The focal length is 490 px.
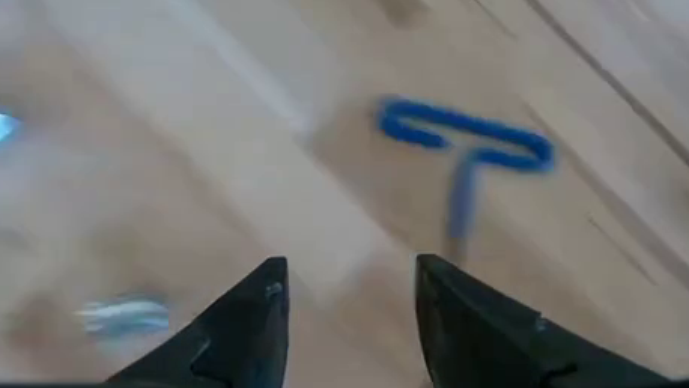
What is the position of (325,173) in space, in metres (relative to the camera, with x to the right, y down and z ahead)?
(-0.008, -0.008, 0.200)

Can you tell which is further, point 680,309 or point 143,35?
point 680,309

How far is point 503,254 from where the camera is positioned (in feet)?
0.689

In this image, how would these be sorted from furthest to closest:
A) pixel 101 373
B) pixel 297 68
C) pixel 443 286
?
pixel 297 68 → pixel 101 373 → pixel 443 286

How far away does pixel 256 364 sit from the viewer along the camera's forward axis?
2.59 inches

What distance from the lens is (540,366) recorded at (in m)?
0.065

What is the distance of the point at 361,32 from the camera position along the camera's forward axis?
214 mm

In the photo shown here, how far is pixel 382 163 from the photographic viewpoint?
206 mm

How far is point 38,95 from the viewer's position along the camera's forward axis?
0.181 metres

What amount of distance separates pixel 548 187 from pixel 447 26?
8.4 centimetres

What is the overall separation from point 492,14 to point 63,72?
0.188 meters

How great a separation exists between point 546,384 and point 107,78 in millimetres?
186

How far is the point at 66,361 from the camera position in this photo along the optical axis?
0.168 metres

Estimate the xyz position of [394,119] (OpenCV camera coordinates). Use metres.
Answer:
(0.021, -0.032, 0.210)

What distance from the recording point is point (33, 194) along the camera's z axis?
0.573 ft

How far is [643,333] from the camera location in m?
0.217

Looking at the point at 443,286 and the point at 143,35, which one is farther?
the point at 143,35

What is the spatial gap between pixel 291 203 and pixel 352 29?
0.082 m

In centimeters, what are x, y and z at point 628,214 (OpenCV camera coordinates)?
(12.6, 0.9, 22.6)

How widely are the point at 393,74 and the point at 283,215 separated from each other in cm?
7.8

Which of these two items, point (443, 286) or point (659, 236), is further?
point (659, 236)

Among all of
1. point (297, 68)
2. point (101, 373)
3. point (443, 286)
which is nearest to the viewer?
point (443, 286)

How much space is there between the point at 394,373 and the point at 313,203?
0.074 m
